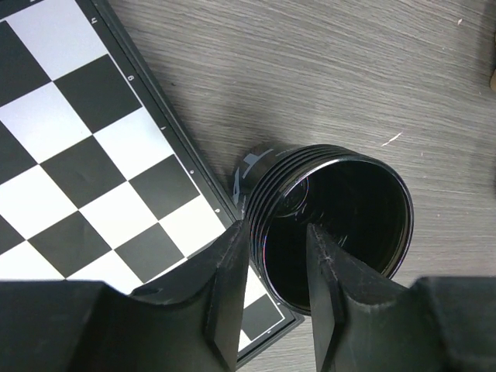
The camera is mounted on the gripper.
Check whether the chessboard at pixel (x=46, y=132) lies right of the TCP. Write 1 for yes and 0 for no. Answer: 0
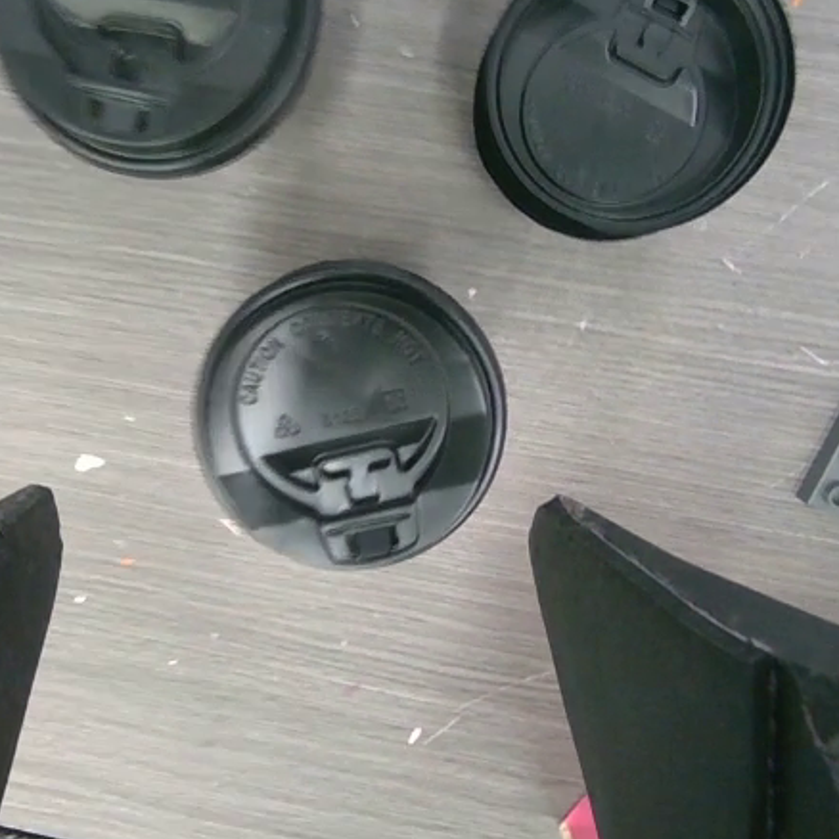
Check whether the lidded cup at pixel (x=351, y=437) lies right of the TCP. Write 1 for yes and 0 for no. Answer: 1
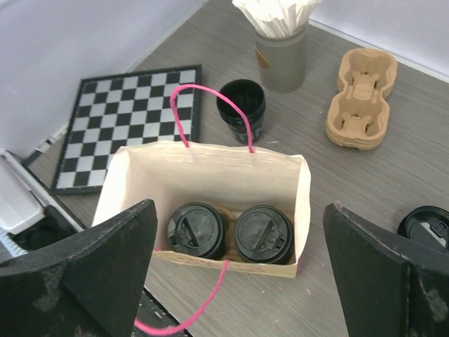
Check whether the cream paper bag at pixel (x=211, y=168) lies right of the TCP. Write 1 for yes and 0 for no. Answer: 0
